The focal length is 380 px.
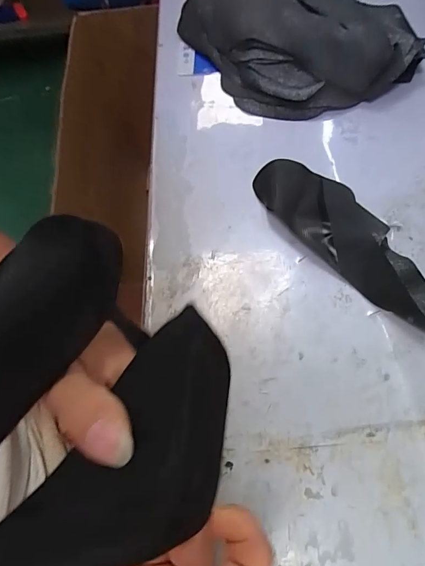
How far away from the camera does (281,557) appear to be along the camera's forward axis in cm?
25.9

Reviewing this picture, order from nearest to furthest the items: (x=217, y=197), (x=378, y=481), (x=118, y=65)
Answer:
(x=378, y=481), (x=217, y=197), (x=118, y=65)

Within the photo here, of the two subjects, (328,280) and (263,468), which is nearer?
(263,468)

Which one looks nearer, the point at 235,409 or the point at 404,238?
the point at 235,409

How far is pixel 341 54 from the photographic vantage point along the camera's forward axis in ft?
1.40

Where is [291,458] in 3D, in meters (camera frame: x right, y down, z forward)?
(0.066, 0.136, 0.286)

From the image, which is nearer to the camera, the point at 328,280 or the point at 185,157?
the point at 328,280

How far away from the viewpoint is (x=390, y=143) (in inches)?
15.72

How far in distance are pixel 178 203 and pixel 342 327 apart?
216 millimetres

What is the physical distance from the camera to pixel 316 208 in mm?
374

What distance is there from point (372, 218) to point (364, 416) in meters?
0.19

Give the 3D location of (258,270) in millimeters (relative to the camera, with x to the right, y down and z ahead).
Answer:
(51, -11, 367)

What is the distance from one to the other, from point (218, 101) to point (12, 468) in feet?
1.42

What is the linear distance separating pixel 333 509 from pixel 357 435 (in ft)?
0.18

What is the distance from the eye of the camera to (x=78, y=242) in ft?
0.60

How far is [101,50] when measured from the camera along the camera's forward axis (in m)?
1.09

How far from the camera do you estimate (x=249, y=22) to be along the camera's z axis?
458mm

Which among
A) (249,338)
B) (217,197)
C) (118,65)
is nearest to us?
(249,338)

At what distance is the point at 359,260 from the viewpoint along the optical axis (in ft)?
1.10

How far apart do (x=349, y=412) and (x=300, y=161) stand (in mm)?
261

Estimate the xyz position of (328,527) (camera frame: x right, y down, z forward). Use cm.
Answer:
(8.7, 17.7, 26.1)

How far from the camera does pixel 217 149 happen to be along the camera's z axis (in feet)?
1.46

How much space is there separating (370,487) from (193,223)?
289 millimetres
